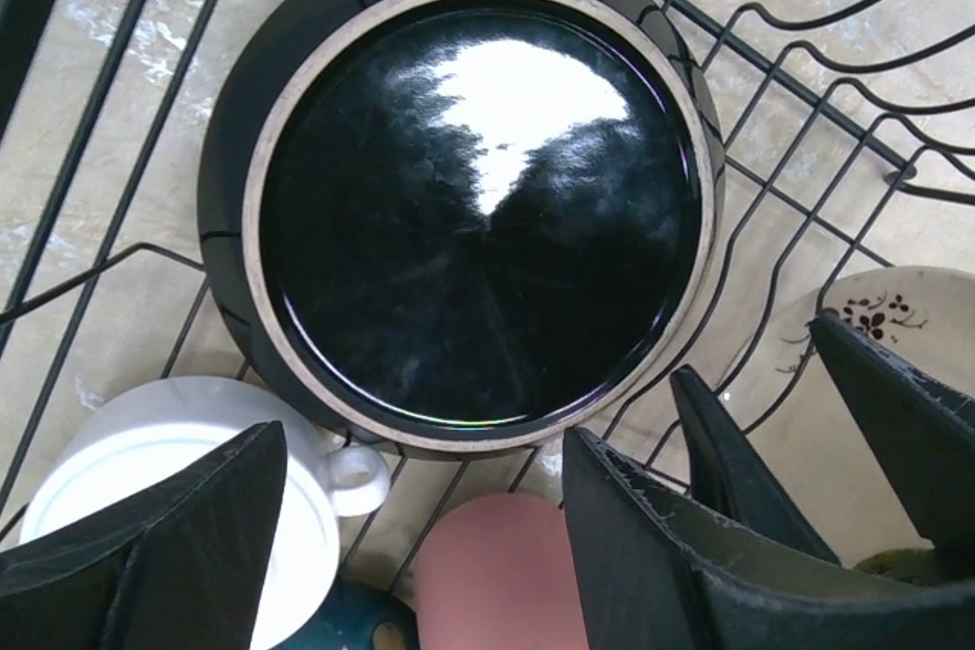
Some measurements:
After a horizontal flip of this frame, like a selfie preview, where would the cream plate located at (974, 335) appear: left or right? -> left
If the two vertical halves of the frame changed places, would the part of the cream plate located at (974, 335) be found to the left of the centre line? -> yes
